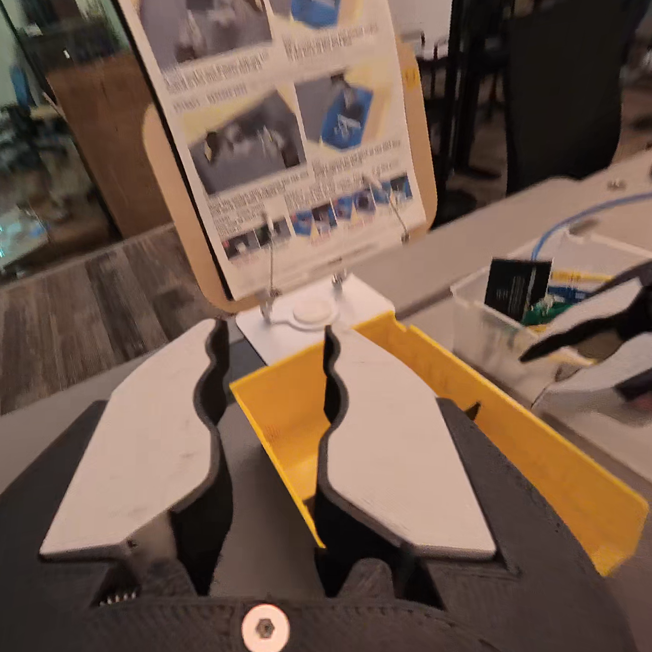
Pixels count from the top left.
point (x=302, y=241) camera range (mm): 486
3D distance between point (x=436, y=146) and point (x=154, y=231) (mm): 2123
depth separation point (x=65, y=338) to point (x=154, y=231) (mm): 829
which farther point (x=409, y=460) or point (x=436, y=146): point (x=436, y=146)
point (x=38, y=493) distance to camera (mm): 64
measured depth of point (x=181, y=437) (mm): 78
